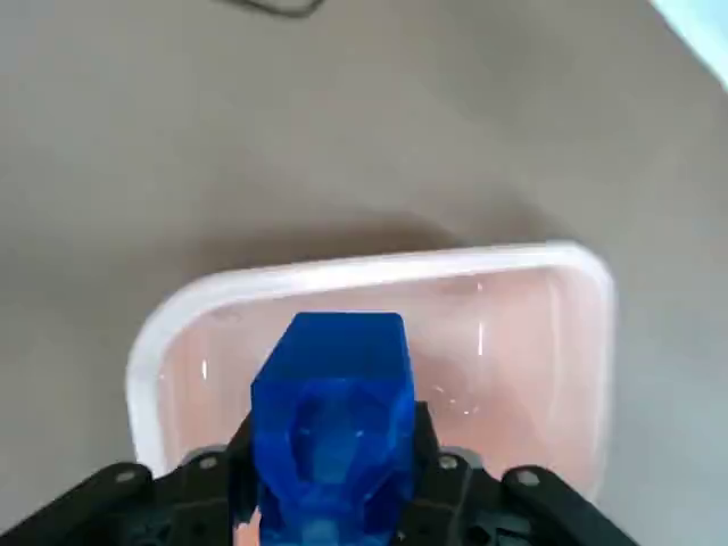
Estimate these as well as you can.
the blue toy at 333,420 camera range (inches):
5
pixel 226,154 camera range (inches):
14
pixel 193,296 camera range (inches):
9
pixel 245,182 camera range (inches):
14
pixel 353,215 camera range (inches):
15
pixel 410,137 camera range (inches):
15
